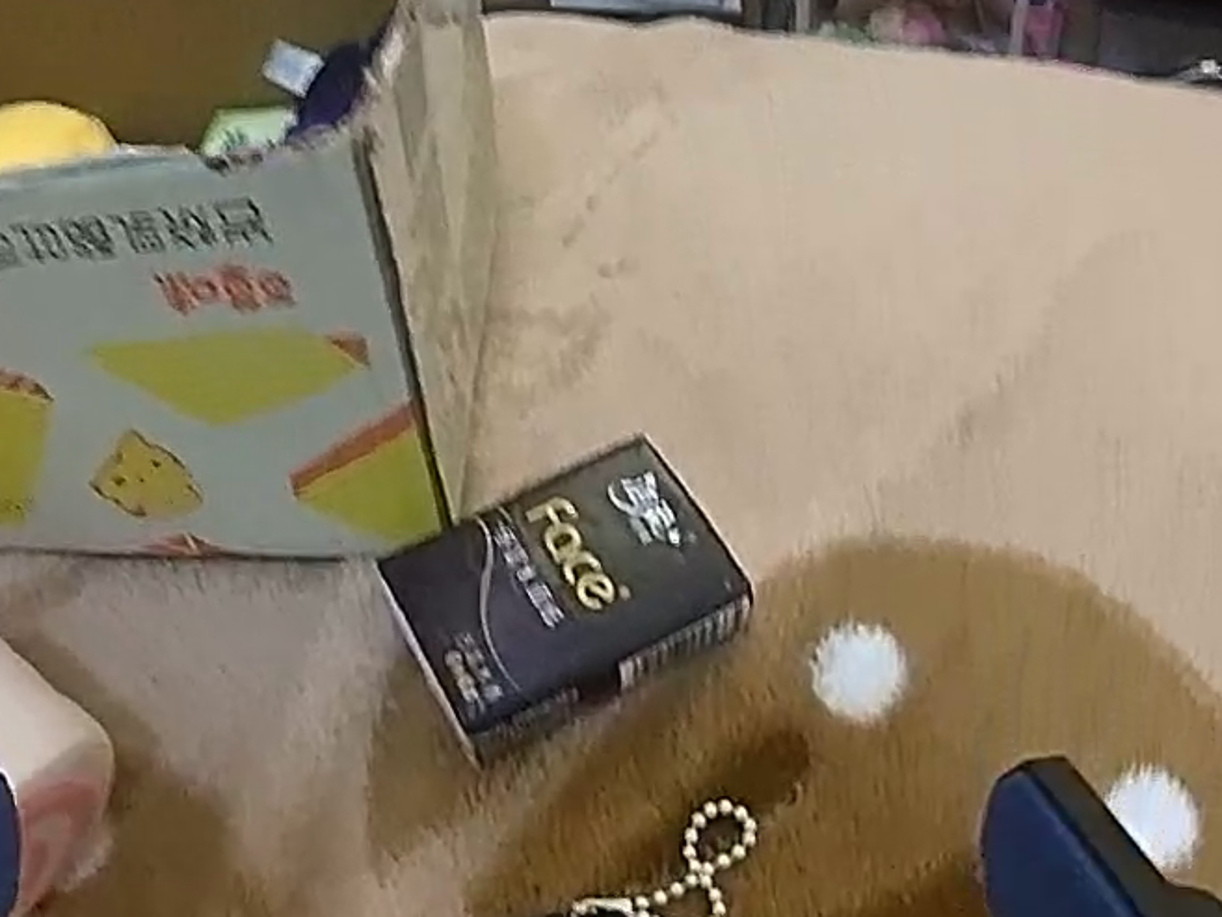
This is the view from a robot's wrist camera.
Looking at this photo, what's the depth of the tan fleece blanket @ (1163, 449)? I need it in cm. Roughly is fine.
25 centimetres.
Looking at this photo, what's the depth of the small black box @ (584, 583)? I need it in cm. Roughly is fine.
22 centimetres.
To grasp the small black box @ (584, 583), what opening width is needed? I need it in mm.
62 millimetres.
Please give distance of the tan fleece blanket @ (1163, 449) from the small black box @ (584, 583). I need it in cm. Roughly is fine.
15 centimetres.
